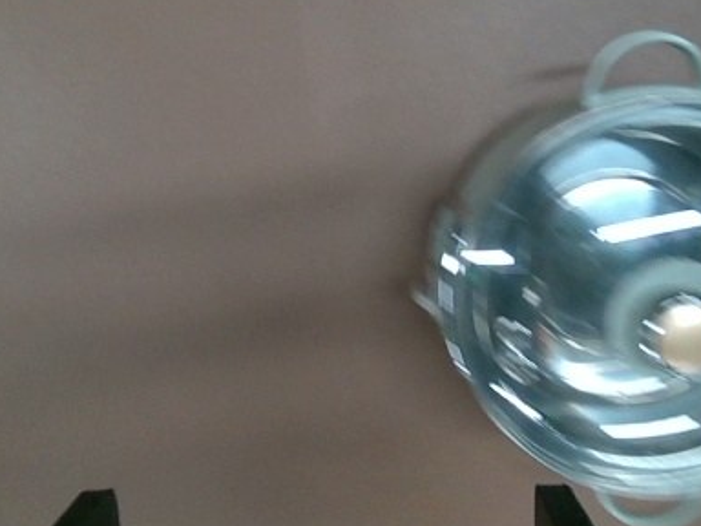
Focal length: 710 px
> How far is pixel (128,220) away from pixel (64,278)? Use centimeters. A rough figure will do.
About 8 centimeters
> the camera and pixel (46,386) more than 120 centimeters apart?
No
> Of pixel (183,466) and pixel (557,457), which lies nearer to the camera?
Pixel (557,457)
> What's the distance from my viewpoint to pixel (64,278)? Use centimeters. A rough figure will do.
About 59 centimeters
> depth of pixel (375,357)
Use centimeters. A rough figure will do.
About 58 centimeters
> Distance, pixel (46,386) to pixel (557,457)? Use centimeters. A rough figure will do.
About 43 centimeters
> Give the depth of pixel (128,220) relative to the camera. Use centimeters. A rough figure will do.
About 57 centimeters
